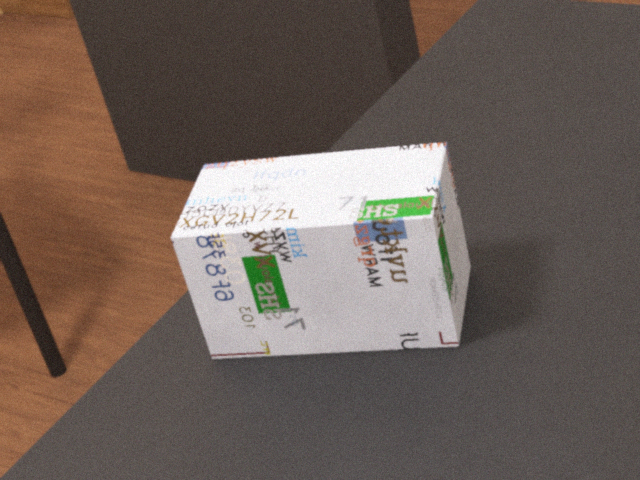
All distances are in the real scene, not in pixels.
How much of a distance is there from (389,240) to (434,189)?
0.031 meters

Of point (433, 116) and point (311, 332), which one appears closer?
point (311, 332)

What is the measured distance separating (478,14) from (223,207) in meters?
0.350

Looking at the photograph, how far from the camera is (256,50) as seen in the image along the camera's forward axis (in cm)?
224.4

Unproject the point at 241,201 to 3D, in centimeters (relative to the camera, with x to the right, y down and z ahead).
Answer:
(-3.7, -1.8, 62.7)

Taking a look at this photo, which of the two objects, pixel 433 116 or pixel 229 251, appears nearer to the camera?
pixel 229 251

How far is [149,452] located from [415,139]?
0.274 m

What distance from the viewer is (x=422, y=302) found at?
61.2cm

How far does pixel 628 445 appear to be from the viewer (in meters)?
0.549

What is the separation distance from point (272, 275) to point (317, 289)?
0.86 inches

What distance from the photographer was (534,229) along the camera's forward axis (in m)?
0.688

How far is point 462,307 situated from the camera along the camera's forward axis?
64.1 cm

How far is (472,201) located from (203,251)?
0.174 meters

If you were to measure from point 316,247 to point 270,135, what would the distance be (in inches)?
69.21

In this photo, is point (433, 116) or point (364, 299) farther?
point (433, 116)

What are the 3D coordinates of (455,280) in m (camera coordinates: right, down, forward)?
(0.064, 0.019, 0.627)

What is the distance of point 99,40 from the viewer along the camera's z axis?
2.453m

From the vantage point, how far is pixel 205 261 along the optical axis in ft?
2.036

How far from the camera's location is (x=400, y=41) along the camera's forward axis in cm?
212.3

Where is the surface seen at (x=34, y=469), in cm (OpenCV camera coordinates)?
(-13.3, 10.7, 61.8)

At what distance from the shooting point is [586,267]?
2.141 ft
